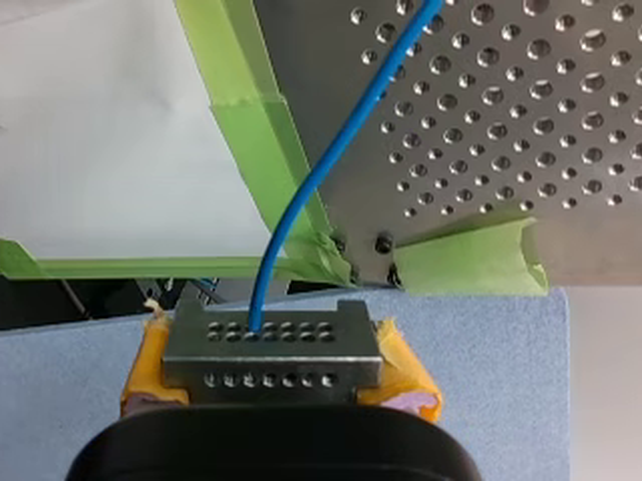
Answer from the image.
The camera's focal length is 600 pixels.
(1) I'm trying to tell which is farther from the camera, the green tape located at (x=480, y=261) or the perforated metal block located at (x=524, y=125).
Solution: The green tape
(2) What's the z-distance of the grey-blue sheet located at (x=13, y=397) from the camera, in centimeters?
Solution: 55.3 centimeters
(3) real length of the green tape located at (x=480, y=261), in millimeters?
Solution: 78 millimeters
